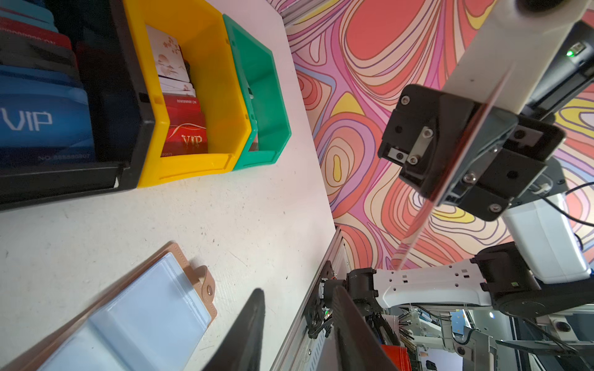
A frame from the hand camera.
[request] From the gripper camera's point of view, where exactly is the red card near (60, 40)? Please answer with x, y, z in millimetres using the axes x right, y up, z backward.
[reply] [-184, 102, -160]
